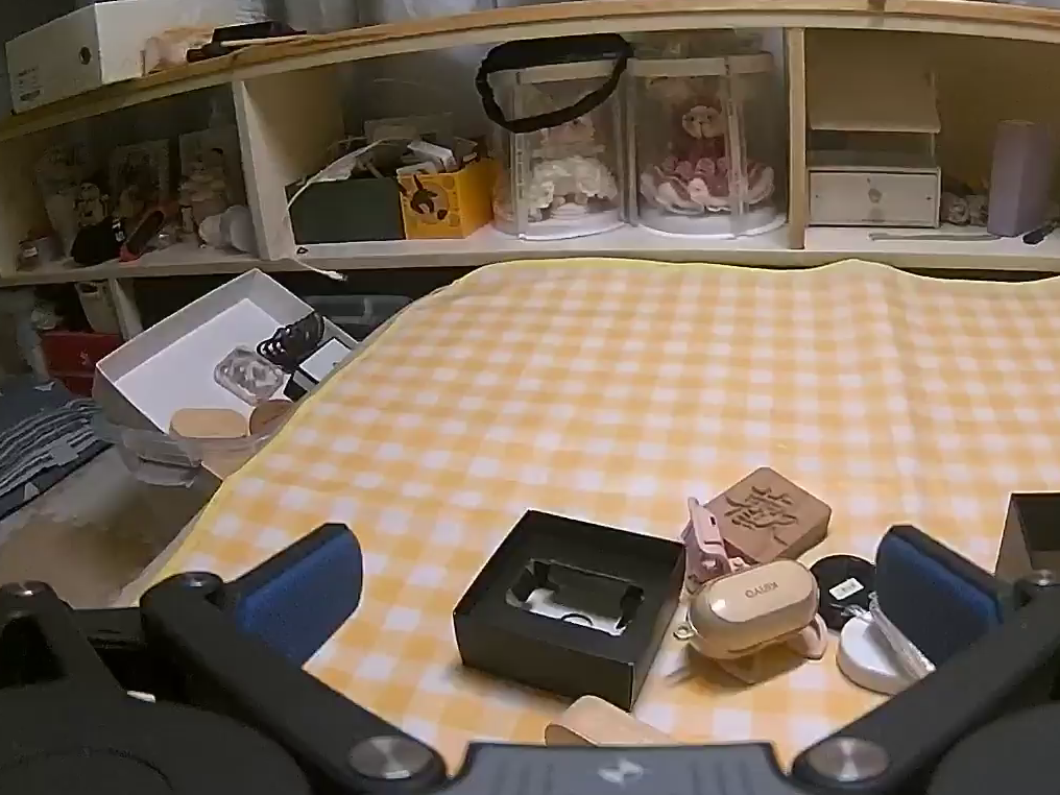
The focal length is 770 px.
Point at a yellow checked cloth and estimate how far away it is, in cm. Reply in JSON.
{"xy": [599, 391], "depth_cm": 64.4}
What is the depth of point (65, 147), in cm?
116.0
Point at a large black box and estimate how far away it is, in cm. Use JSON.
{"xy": [535, 631], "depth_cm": 37.2}
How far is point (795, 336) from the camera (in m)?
0.71
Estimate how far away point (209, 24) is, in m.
1.02
